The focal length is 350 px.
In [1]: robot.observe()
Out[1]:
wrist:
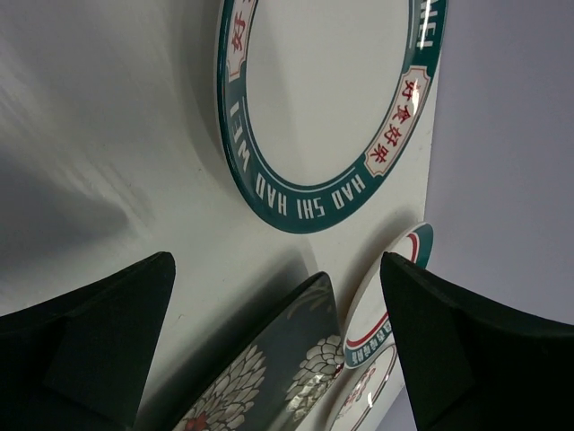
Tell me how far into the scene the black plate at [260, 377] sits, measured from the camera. The camera is 0.29 m from the black plate at [260, 377].
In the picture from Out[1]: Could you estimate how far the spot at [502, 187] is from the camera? The camera is 0.37 m from the spot at [502, 187].
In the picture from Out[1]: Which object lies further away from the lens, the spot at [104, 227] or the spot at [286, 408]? The spot at [286, 408], I'd say.
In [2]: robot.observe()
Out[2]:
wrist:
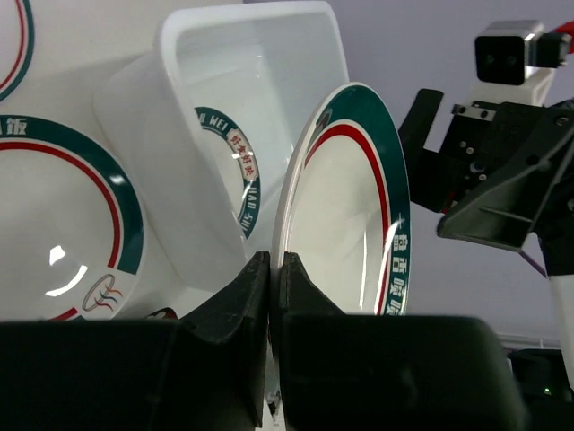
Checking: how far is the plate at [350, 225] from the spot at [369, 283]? Estimated: 0.06 m.
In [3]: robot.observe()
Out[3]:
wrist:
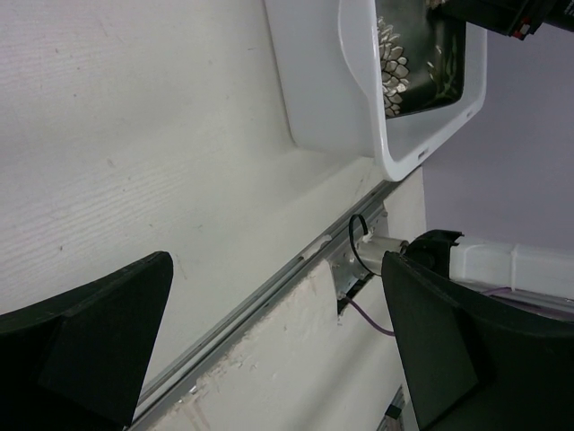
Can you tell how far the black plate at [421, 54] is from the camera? Looks like 0.41 m.
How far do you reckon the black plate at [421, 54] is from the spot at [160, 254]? Around 0.40 m.
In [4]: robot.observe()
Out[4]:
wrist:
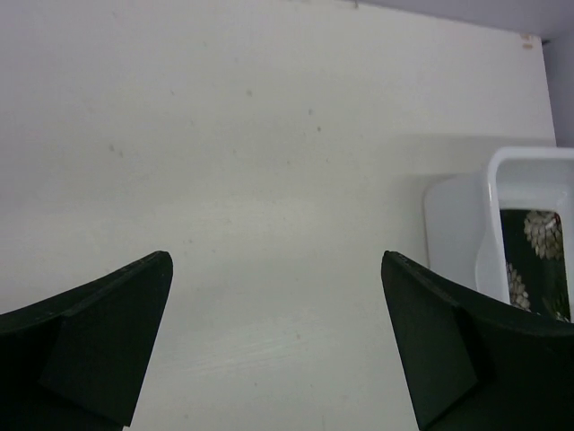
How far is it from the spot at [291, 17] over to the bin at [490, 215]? Close to 0.38 m.
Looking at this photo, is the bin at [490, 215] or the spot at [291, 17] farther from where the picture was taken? The spot at [291, 17] is deeper.
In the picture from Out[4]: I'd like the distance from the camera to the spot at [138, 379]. About 0.12 m from the camera.
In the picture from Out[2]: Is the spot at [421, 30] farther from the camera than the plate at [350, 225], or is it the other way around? Probably the spot at [421, 30].
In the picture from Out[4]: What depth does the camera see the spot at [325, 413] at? Close to 0.46 m.
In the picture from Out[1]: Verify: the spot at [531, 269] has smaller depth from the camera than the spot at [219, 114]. no
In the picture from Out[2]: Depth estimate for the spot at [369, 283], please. 0.27 m or so.
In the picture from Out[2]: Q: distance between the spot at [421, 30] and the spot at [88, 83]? Close to 0.50 m.
